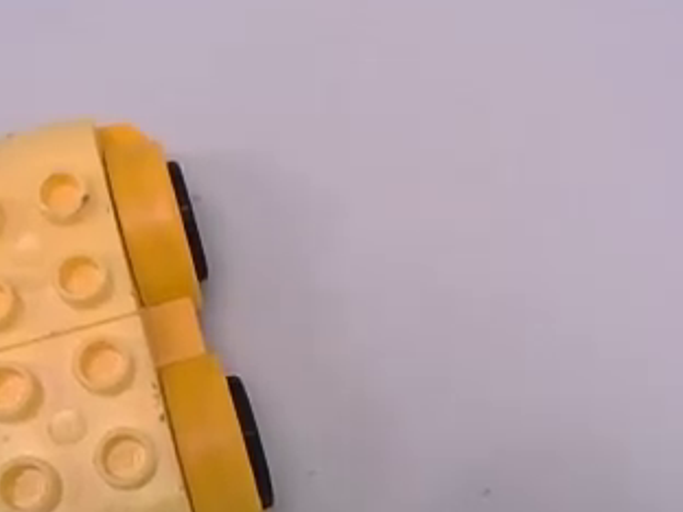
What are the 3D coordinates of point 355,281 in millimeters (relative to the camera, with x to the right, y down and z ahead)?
(3, 6, 197)

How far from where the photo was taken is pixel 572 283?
0.202m

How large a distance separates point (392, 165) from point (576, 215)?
0.151 feet

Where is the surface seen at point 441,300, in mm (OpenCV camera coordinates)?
(23, 10, 197)

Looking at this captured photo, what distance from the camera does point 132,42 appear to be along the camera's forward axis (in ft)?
0.692

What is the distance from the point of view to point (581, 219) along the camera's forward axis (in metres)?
0.208

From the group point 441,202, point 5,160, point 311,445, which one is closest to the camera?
point 5,160

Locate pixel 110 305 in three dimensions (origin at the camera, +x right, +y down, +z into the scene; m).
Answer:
(-0.040, 0.008, 0.149)

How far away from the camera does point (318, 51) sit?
0.216 m

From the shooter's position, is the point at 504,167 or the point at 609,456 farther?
the point at 504,167

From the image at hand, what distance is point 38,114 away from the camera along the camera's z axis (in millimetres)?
202

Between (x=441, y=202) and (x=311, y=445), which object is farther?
(x=441, y=202)

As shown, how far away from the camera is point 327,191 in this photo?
8.00 inches

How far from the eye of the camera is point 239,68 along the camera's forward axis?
21.2 cm

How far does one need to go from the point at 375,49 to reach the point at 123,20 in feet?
0.210

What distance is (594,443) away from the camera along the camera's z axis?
0.625 ft

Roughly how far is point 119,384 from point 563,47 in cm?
14.6

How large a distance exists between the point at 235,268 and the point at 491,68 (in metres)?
0.084

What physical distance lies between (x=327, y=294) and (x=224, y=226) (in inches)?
1.12

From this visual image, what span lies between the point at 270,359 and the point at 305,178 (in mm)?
44

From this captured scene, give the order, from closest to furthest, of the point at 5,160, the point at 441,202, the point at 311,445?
the point at 5,160 → the point at 311,445 → the point at 441,202

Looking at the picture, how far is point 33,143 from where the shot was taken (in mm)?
160

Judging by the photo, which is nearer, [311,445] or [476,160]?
[311,445]
